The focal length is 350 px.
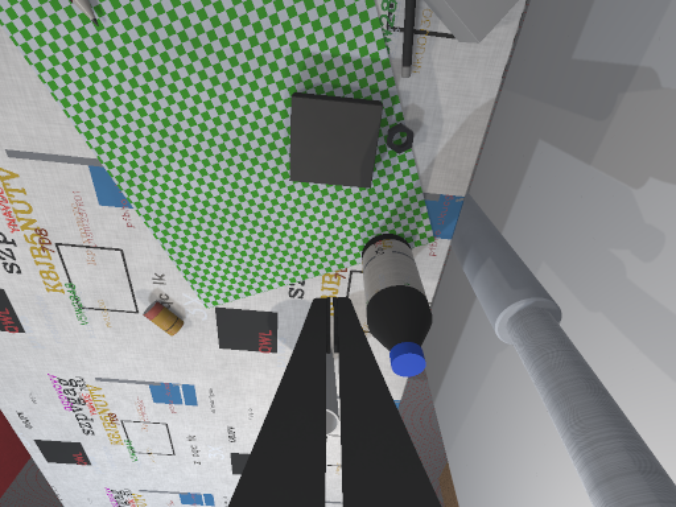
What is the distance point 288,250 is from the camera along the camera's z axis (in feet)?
1.50

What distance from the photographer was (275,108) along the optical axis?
0.36 metres

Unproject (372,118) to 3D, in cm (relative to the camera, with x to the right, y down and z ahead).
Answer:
(3.4, -13.1, 34.3)

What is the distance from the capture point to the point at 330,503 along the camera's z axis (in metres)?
0.82

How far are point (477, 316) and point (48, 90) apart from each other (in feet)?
3.69

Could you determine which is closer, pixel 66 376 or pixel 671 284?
pixel 671 284

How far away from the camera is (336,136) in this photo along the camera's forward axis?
0.35 m

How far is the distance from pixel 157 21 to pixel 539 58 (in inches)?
37.26

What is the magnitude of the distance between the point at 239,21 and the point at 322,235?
0.775 ft

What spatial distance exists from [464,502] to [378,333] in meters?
1.09

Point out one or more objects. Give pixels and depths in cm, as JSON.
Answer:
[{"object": "battery", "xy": [164, 318], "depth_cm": 49.4}, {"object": "pen", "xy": [408, 37], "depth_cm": 32.5}, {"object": "nut", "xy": [403, 145], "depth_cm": 37.6}, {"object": "box", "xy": [333, 139], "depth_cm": 35.4}, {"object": "bottle", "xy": [396, 301], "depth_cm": 33.3}]

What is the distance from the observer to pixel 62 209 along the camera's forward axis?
1.413 feet

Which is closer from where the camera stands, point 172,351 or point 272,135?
point 272,135

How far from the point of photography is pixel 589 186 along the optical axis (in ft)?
2.28

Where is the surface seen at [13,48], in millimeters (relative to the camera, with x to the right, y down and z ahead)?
(-313, -198, 341)

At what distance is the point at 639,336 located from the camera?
0.56m

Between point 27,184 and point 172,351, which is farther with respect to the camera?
point 172,351

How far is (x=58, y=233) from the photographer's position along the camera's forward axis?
1.471ft
